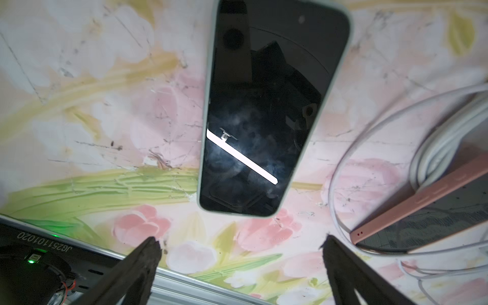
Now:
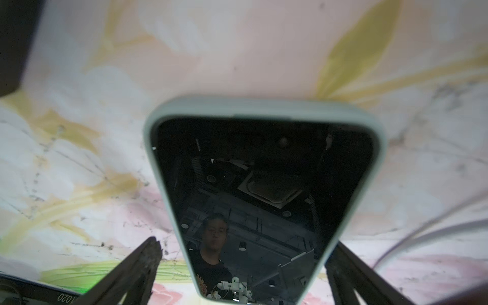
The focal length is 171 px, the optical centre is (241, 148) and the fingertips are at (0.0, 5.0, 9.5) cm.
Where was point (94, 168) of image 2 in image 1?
[144, 42]
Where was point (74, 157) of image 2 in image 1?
[130, 26]
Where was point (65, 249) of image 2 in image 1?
[63, 152]
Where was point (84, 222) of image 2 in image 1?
[104, 110]
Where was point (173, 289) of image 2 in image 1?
[163, 214]
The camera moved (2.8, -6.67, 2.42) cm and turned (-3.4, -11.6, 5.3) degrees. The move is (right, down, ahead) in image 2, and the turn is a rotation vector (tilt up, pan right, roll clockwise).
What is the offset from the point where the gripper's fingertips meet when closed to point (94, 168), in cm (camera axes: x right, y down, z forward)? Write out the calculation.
Same point in image 1: (144, 42)
Lens distortion: small
With the camera's turn undone = (144, 42) rotated by (3.4, 11.6, -5.3) degrees = (174, 46)
Shift in y = 46 - 168 = -122 px
Pixels from centre = 46 - 148 = -102 px
Depth = (focal length * move down - pixels from centre * move ahead) / shift = (171 * (-6.67) - (-102) * 2.42) / (-122) = (-1140.57 - (-246.84)) / (-122) = -893.73 / (-122) = 7.3 cm
Right of the camera = (x - centre x) * depth / focal length = (94 - 241) * 7.3 / 171 = -6.3 cm
Down from the camera = (y - centre y) * depth / focal length = (168 - 148) * 7.3 / 171 = 0.9 cm
From the fingertips = (right, down, depth) - fingertips = (-6.3, 0.9, 7.3) - (0.0, 5.0, 9.5) = (-6.3, -4.1, -2.2) cm
Between the fingers? no
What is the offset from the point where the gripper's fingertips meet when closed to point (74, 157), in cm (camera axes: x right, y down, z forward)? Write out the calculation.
Same point in image 1: (130, 26)
Lens distortion: small, but non-square pixels can throw off triangulation
Estimated depth ≈ 7.6 cm
Right of the camera = (x - centre x) * depth / focal length = (74 - 241) * 7.6 / 171 = -7.4 cm
Down from the camera = (y - centre y) * depth / focal length = (157 - 148) * 7.6 / 171 = 0.4 cm
From the fingertips = (right, down, depth) - fingertips = (-7.4, 0.4, 7.6) - (0.0, 5.0, 9.5) = (-7.4, -4.6, -1.9) cm
Between the fingers? no
